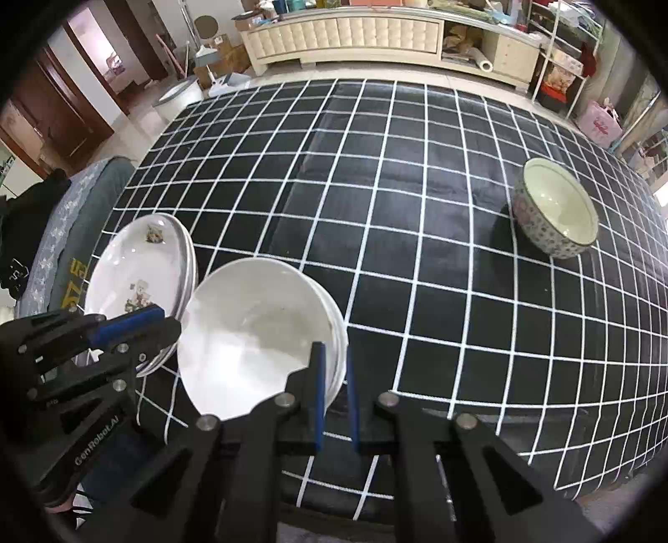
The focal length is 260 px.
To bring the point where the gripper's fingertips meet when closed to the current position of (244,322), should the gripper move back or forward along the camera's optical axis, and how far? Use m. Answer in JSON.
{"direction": "forward", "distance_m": 0.032}

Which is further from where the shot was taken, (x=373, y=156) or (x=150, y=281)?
(x=373, y=156)

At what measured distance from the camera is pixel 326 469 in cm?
17.0

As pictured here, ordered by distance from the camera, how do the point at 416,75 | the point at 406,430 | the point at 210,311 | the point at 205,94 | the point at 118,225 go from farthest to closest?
the point at 205,94 → the point at 416,75 → the point at 118,225 → the point at 210,311 → the point at 406,430

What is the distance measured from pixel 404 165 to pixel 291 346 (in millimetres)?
226

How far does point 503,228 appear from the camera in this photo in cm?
21.7

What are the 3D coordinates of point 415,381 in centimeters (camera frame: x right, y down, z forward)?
(6.5, 7.9, 18.7)

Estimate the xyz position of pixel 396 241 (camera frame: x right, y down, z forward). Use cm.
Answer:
(5.7, -3.9, 22.8)

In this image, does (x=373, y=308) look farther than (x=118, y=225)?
No

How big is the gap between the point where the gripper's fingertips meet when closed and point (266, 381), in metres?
0.058

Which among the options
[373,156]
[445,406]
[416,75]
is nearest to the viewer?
[445,406]

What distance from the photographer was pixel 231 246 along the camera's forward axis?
0.252 m

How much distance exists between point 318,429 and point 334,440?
0.446 ft

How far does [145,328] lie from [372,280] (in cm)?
17.8

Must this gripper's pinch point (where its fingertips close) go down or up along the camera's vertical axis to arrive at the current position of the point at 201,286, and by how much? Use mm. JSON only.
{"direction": "up", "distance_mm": 34}

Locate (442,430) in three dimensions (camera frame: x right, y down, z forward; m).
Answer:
(0.033, 0.045, 0.064)

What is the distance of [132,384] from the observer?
80mm

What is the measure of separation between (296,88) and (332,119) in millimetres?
138

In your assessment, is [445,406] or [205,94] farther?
[205,94]

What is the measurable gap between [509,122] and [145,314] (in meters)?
0.498

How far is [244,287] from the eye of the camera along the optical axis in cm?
15.4

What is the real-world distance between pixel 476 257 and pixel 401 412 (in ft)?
0.627

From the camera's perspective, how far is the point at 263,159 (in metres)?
0.290

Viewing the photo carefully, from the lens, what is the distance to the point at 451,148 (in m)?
0.259

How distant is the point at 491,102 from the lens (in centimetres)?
28.7

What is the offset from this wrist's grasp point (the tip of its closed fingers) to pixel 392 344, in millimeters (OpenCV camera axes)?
(46, 13, 70)

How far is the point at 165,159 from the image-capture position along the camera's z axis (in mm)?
339
